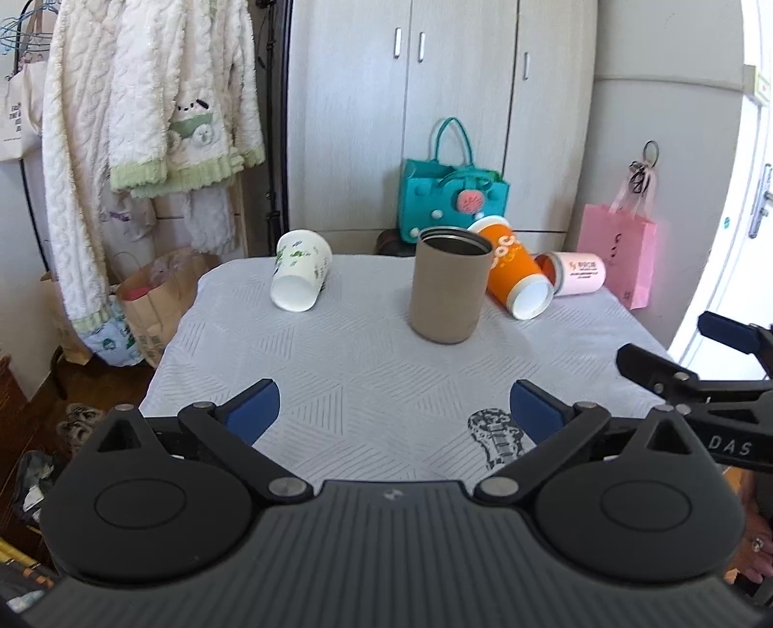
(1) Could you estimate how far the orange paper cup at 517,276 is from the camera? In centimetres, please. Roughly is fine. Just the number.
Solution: 41
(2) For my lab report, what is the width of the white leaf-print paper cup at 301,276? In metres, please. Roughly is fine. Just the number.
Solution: 0.06
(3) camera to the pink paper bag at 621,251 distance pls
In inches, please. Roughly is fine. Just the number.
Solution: 37
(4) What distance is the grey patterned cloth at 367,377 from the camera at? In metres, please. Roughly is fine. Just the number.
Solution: 0.32
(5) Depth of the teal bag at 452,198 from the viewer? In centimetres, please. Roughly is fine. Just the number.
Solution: 94
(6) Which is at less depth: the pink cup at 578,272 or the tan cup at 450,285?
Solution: tan cup
